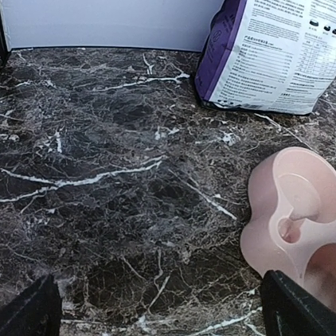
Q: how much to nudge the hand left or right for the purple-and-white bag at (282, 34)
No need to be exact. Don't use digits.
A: right by eighteen centimetres
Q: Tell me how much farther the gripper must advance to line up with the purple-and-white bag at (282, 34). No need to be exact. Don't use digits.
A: thirty-two centimetres
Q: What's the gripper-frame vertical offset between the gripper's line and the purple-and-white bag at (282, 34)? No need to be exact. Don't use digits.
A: up by ten centimetres
